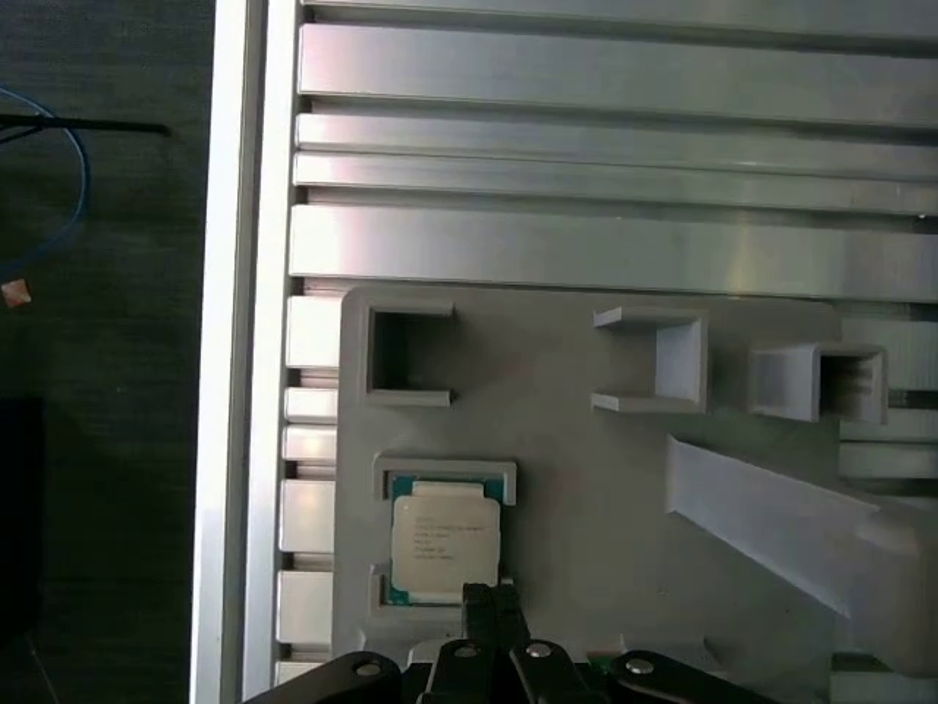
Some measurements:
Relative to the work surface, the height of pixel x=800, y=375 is 3.6 cm.
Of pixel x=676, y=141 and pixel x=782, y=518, pixel x=676, y=141 is lower.
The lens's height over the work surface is 24.9 cm.
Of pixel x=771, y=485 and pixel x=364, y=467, pixel x=771, y=485 is higher.
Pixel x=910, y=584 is 13.9 cm above the work surface.
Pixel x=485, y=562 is 1.6 cm above the work surface.
